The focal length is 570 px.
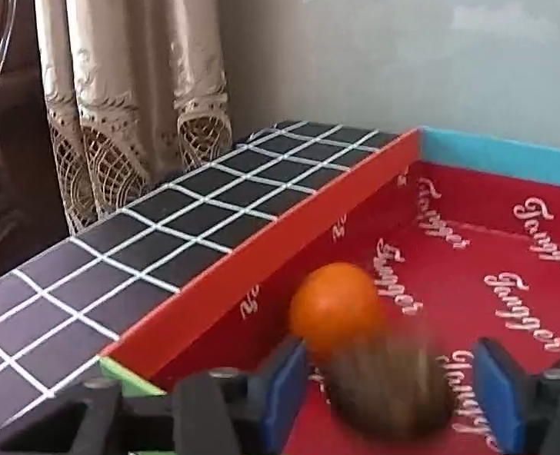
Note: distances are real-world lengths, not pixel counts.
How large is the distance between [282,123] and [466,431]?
418 mm

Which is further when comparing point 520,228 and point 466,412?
point 520,228

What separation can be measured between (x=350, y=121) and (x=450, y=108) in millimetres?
114

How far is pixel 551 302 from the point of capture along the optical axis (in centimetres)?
25.6

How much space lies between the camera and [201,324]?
201 mm

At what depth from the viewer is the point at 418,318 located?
0.259 metres

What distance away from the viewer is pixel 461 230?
33.0 cm

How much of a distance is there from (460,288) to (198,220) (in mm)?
183

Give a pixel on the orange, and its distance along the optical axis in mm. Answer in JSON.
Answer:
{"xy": [336, 307], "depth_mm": 214}

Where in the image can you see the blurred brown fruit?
(390, 394)

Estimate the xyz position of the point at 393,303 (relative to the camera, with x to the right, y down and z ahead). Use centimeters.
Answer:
(5.4, 3.7, 27.1)

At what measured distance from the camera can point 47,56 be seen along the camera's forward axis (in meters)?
0.572

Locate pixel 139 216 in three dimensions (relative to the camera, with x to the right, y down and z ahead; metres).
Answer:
(-0.099, -0.007, 0.393)

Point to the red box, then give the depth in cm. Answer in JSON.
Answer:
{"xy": [267, 245], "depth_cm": 22.9}

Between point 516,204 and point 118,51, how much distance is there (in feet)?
1.420

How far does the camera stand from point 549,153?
0.946ft

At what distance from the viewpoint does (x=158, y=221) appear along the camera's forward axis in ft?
1.264

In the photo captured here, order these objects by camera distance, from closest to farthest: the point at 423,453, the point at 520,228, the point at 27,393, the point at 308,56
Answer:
the point at 423,453 < the point at 27,393 < the point at 520,228 < the point at 308,56

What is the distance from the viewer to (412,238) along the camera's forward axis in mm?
326

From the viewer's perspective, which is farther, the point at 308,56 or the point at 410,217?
the point at 308,56
